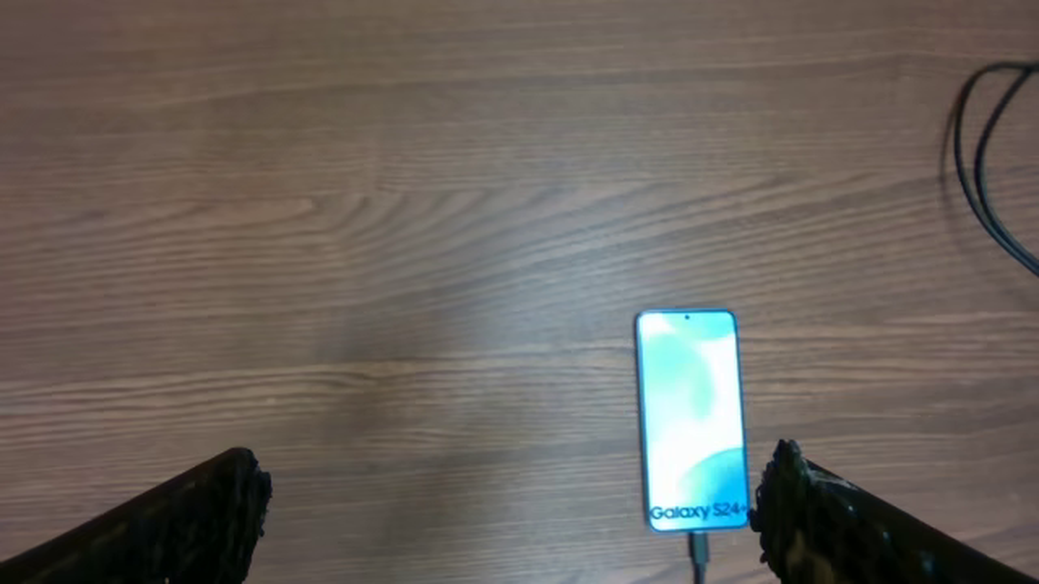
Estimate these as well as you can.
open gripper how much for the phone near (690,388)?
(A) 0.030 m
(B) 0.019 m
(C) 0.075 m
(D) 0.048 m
C
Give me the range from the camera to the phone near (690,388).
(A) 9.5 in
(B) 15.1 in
B
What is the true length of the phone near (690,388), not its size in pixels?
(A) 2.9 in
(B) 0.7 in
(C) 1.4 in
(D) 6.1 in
D
